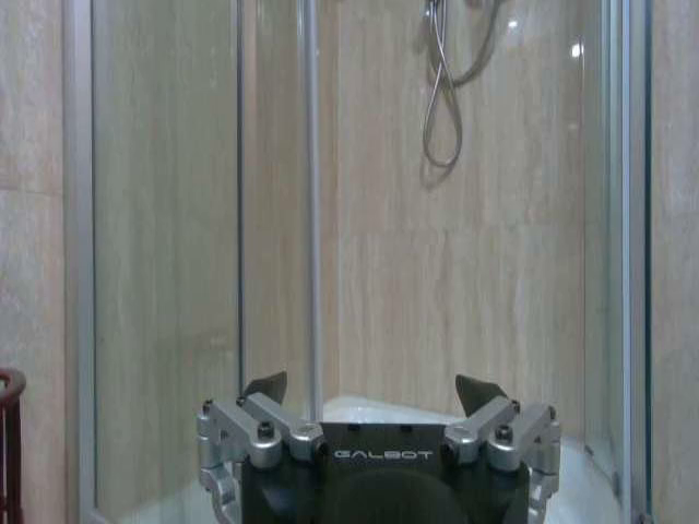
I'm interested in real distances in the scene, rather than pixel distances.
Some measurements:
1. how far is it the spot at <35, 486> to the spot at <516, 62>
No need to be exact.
132 centimetres
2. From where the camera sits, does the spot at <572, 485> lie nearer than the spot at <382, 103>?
Yes
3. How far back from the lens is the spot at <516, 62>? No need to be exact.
107 centimetres
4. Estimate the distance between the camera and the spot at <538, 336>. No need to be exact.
102 centimetres
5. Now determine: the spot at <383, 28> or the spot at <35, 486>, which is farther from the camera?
The spot at <383, 28>
